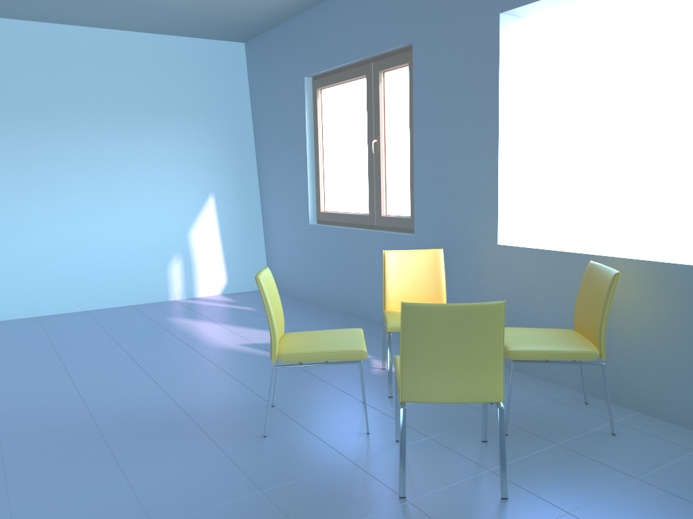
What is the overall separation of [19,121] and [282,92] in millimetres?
2232

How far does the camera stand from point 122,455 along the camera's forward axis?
8.12ft

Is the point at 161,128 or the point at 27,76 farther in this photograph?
the point at 161,128

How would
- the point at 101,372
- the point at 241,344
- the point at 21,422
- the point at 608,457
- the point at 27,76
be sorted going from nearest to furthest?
the point at 608,457, the point at 21,422, the point at 101,372, the point at 241,344, the point at 27,76

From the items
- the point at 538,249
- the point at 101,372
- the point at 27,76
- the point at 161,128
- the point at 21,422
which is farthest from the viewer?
the point at 161,128

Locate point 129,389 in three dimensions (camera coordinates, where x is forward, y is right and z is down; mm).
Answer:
(3268, -1181, 709)

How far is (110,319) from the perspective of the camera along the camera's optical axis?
16.3 feet

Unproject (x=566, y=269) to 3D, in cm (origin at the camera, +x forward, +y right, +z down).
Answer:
(305, 112, 5)

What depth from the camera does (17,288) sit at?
5.05 m

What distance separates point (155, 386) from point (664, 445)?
249 centimetres

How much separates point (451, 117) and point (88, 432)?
2.62 metres

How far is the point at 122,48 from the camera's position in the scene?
5.48 m

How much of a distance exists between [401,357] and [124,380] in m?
2.01

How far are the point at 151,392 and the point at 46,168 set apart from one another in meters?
2.85

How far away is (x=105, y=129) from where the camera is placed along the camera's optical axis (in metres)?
5.38

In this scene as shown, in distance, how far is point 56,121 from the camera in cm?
517

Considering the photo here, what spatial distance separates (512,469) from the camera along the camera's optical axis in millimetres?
2277

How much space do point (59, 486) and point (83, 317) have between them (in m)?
3.06

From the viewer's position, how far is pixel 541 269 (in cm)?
318

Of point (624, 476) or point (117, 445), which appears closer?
point (624, 476)

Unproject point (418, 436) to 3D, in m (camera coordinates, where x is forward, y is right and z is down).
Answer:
(2.59, 0.31, 0.76)

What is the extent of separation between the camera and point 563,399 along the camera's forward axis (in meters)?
2.97

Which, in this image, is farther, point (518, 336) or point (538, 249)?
point (538, 249)
